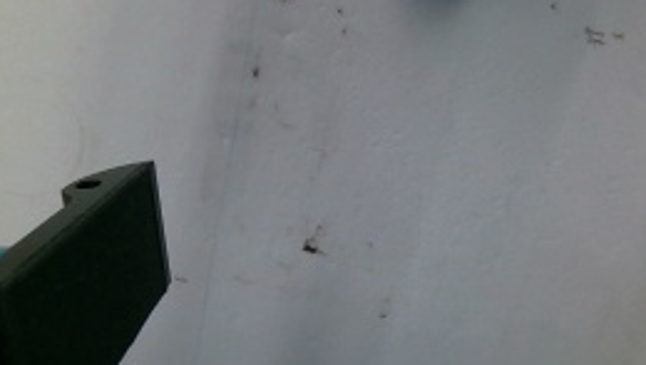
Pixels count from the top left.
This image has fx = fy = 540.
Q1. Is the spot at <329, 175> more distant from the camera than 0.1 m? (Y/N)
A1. Y.

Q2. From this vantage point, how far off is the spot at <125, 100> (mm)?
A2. 228 mm.

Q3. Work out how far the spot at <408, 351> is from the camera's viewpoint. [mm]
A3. 234 mm.

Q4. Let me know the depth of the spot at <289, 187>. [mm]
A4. 227 mm.

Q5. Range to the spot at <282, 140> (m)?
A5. 0.225 m.

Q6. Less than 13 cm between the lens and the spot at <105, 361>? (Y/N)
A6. Y.

